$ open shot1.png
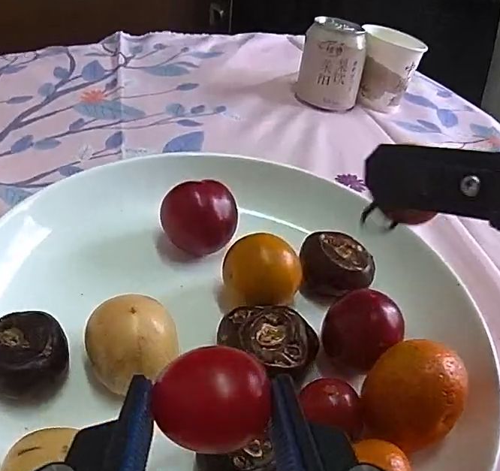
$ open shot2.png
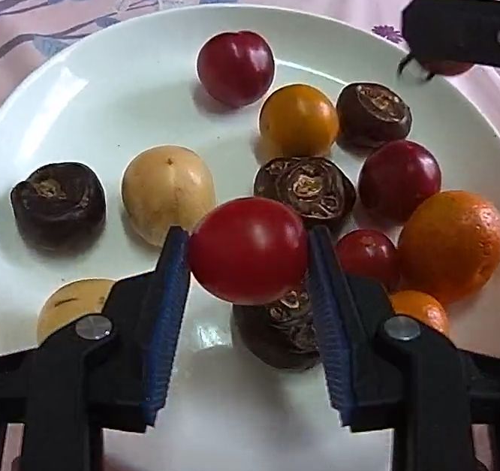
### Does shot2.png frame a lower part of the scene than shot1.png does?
yes

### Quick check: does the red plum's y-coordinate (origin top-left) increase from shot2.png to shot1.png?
yes

